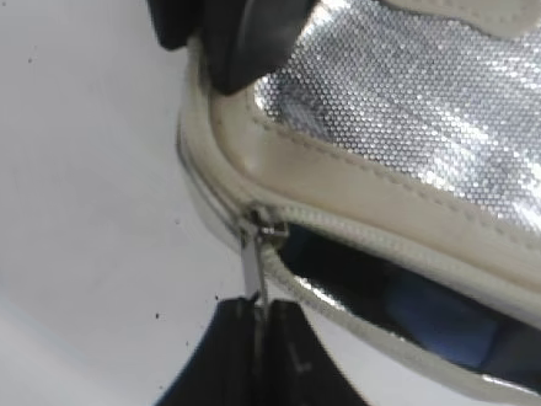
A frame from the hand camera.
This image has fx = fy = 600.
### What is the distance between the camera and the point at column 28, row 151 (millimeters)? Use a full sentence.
The point at column 28, row 151 is at a depth of 285mm.

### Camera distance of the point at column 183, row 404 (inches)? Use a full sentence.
The z-distance from the camera to the point at column 183, row 404 is 3.2in.

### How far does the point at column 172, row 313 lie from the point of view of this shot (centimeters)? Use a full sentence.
The depth of the point at column 172, row 313 is 27.8cm.

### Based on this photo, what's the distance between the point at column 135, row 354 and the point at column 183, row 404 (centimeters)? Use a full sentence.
The vector from the point at column 135, row 354 to the point at column 183, row 404 has a length of 20.7cm.

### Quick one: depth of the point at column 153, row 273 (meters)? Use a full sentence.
The point at column 153, row 273 sits 0.279m from the camera.

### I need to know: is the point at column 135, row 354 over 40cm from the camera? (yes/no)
no

